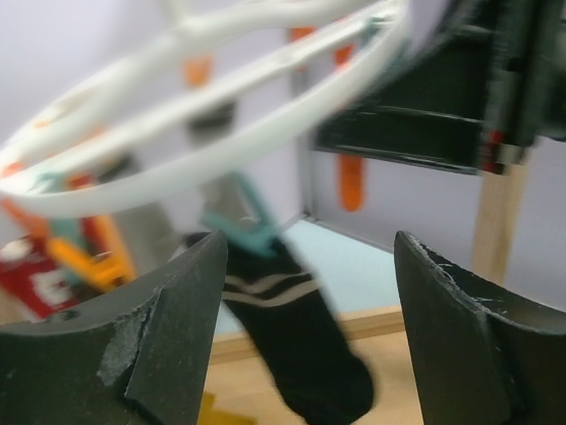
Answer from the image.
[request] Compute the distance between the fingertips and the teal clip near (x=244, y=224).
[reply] 0.104 m.
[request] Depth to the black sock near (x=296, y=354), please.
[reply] 0.272 m.
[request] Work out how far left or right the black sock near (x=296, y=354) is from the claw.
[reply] From here, 0.011 m left.
